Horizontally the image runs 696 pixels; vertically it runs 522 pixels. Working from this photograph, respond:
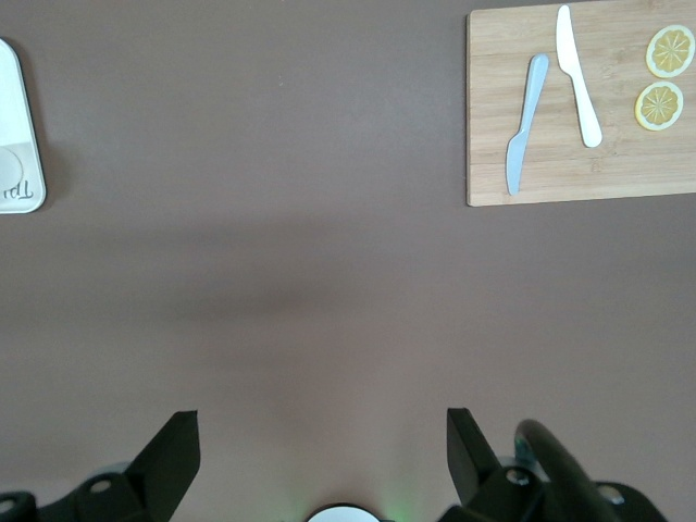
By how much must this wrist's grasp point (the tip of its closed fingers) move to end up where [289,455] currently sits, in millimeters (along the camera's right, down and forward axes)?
(-86, 245, 500)

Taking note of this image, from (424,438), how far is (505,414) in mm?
130

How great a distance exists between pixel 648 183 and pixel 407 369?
418 mm

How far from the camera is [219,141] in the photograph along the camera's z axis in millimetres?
554

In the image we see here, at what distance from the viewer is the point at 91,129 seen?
548 mm

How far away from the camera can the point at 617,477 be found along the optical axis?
0.68m

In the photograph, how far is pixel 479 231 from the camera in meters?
0.58

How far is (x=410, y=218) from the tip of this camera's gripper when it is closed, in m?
0.44

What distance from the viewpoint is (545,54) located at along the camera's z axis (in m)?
0.52

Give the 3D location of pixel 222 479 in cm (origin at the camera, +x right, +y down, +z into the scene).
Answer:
(-20.7, 34.8, 67.3)

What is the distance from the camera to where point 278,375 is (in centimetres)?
63.1

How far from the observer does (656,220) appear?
579mm

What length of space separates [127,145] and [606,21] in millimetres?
628

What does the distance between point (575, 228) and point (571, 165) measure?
8.9cm

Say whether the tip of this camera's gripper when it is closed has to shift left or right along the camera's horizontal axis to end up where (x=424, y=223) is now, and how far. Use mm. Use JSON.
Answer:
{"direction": "right", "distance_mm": 113}

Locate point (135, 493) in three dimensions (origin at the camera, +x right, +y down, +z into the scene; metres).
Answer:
(-0.055, 0.059, 0.106)

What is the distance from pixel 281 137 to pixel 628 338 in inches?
22.82

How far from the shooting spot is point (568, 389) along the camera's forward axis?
640mm

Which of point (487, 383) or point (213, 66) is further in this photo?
point (487, 383)

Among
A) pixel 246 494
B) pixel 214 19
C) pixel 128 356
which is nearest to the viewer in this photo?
pixel 214 19

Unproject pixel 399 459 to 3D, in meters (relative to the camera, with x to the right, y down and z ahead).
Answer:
(0.078, 0.313, 0.667)

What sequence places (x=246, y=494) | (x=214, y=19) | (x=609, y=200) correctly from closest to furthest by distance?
(x=214, y=19) → (x=609, y=200) → (x=246, y=494)

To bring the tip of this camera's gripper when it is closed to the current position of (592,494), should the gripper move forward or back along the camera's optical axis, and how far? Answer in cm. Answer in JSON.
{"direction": "back", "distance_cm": 6.9}

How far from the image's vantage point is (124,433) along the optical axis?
0.65 m

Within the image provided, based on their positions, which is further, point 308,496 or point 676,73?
point 308,496

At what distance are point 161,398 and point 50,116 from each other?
42.2cm
